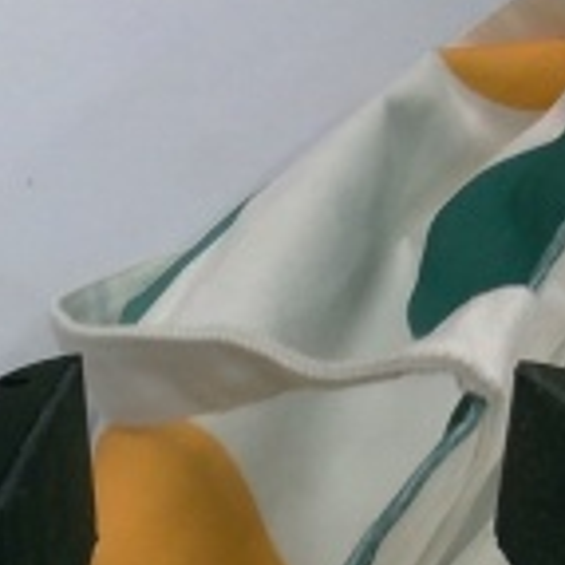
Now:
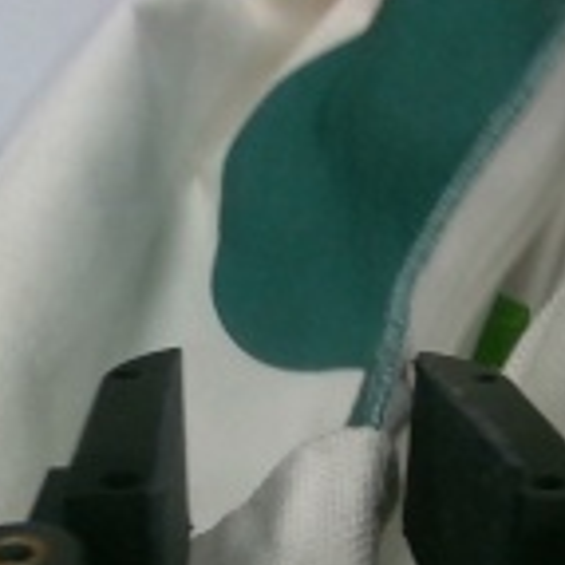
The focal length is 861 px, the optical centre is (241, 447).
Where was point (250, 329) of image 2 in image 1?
hidden
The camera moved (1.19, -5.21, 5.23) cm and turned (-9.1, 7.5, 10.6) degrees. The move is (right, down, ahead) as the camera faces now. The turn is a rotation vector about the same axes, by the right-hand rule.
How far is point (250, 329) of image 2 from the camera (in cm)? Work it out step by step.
Match in image 1: hidden, so can't triangulate
Depth ≈ 23.8 cm
